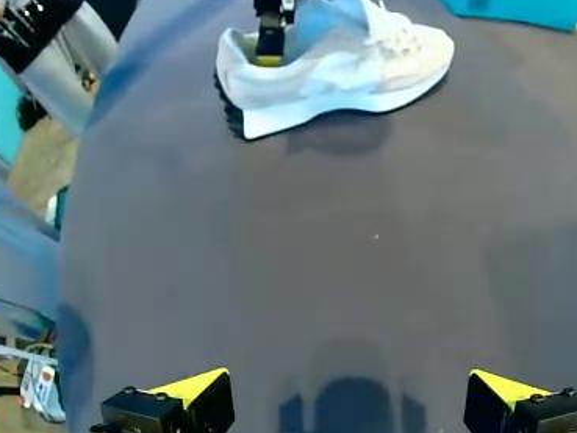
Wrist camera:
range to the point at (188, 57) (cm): 48
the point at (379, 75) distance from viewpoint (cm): 33
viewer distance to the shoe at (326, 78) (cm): 32
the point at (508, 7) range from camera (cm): 41
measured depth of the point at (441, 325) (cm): 26
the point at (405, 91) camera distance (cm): 35
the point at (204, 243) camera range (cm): 33
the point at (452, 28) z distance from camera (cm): 43
